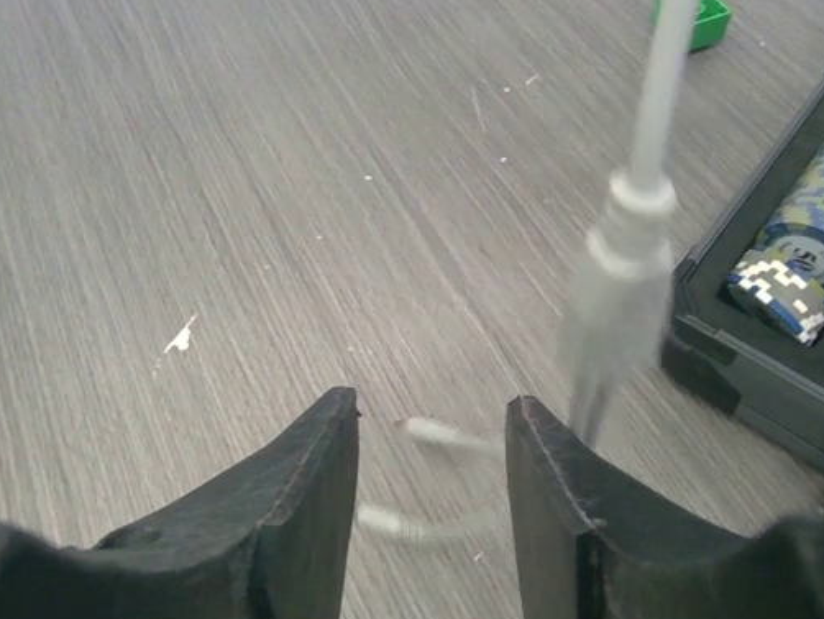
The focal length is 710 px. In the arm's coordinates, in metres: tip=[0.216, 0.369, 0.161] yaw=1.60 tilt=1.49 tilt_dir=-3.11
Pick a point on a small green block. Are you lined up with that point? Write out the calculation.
Small green block: pixel (714, 15)
Going straight down, the gripper lands at: (436, 591)
Error right in the picture ≈ 0.164 m
Error up in the picture ≈ 0.318 m
Picture right, in the arm's axes = (cos(yaw), sin(yaw)) = (cos(1.60), sin(1.60)) = (-0.029, 1.000)
Picture up, in the arm's axes = (-sin(yaw), cos(yaw)) = (-1.000, -0.029)
Move = error right × picture right + error up × picture up = 0.164 × (-0.029, 1.000) + 0.318 × (-1.000, -0.029) = (-0.323, 0.155) m
Target = tip + move = (0.216, 0.369) + (-0.323, 0.155) = (-0.107, 0.524) m
Distance to move = √((-0.323)² + 0.155²) = 0.358 m
Lined up (within 0.02 m)? 0.358 ≥ 0.02, so no
